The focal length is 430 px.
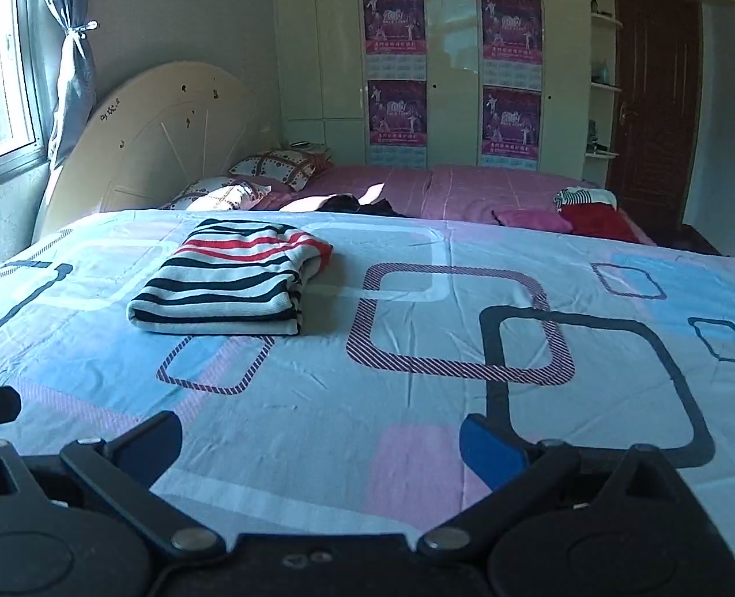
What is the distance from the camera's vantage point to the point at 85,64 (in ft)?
3.236

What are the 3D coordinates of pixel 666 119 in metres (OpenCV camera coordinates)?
(2.416, -1.432, 2.601)

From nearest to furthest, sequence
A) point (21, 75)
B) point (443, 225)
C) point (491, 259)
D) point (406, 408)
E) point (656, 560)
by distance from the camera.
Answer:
point (656, 560) < point (406, 408) < point (491, 259) < point (443, 225) < point (21, 75)

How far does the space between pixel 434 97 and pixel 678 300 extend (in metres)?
2.394

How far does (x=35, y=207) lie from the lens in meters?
1.031

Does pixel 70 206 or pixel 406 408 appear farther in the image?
pixel 70 206

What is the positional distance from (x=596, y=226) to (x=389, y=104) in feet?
5.685

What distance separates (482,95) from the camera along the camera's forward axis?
2.492 metres

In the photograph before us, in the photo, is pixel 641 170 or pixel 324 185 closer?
pixel 324 185

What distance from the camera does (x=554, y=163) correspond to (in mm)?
2625

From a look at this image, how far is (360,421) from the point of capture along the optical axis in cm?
36.5

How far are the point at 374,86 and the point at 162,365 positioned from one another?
103.17 inches

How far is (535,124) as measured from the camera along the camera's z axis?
2518 mm

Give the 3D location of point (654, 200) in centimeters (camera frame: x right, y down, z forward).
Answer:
(241.2, -82.8, 295.3)

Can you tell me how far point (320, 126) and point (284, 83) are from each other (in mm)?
401

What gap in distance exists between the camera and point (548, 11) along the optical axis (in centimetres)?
209.3

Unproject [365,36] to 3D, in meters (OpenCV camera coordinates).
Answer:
(0.027, -1.688, 2.403)

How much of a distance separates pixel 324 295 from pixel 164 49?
1650 millimetres

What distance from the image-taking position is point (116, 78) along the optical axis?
1.273 m

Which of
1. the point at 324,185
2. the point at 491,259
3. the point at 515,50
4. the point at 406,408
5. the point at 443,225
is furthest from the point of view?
the point at 515,50

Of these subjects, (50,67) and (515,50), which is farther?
(515,50)

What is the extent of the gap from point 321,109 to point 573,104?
169.2 centimetres

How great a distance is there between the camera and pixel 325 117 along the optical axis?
9.010ft
